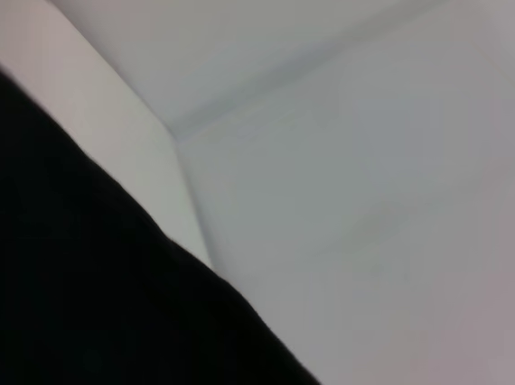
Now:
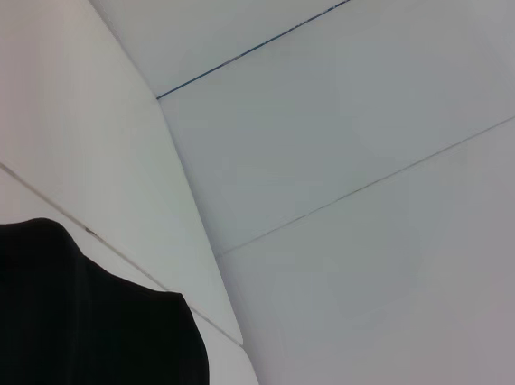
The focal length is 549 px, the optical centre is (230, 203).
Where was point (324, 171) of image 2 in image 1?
[345, 218]
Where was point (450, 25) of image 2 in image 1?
[479, 56]
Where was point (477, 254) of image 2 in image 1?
[510, 314]
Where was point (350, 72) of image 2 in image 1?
[371, 109]
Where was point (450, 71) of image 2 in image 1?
[479, 108]
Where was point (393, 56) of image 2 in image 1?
[417, 91]
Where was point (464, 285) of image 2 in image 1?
[496, 348]
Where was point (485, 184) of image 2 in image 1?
out of view
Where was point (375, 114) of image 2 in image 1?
[398, 155]
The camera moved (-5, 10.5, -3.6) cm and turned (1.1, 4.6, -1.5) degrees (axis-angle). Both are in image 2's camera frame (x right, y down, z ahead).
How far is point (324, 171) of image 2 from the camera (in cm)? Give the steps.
In image 1: (345, 218)
Lens distortion: small
With the camera's turn undone = (345, 218) rotated by (-1.1, -4.6, 1.5) degrees = (299, 231)
Shift in y = 231 - 171 = 60 px
Pixels from centre = 231 - 203 = 28 px
Depth = (focal length * move down - pixels from centre * move ahead) / shift = (549 * 10.5 - 28 * (-3.6)) / 60 = (5764.5 - (-100.8)) / 60 = 5865.3 / 60 = 97.8 cm
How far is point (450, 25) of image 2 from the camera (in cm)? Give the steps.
In image 1: (479, 56)
Lens distortion: small
With the camera's turn undone = (479, 56) rotated by (-1.1, -4.6, 1.5) degrees = (430, 78)
Shift in y = 78 - 25 = 53 px
Pixels from centre = 78 - 203 = -125 px
Depth = (focal length * move down - pixels from centre * move ahead) / shift = (549 * 10.5 - (-125) * (-3.6)) / 53 = (5764.5 - 450) / 53 = 5314.5 / 53 = 100.3 cm
